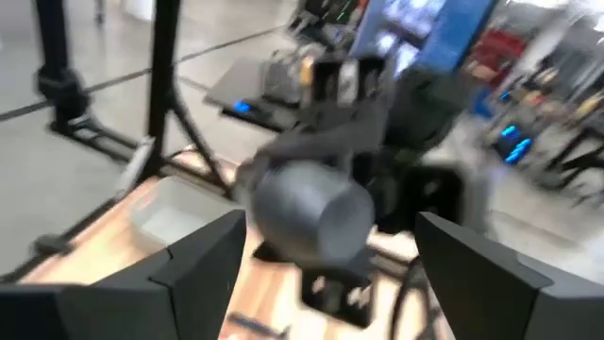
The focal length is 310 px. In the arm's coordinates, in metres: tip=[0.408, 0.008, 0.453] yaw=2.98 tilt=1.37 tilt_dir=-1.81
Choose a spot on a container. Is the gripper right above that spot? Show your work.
Container: at (311, 222)
Where the gripper would land: (322, 240)
Gap right in the picture ≈ -0.005 m
Gap up in the picture ≈ 0.005 m
Picture right, in the arm's axes = (cos(yaw), sin(yaw)) = (cos(2.98), sin(2.98)) = (-0.987, 0.161)
Picture up, in the arm's axes = (-sin(yaw), cos(yaw)) = (-0.161, -0.987)
Move = gap right × picture right + gap up × picture up = -0.005 × (-0.987, 0.161) + 0.005 × (-0.161, -0.987) = (0.004, -0.006) m
New position = tip + move = (0.408, 0.008) + (0.004, -0.006) = (0.412, 0.002) m
Distance to move = √(0.004² + (-0.006)²) = 0.007 m
Lined up (within 0.02 m)? 0.007 < 0.02, so yes
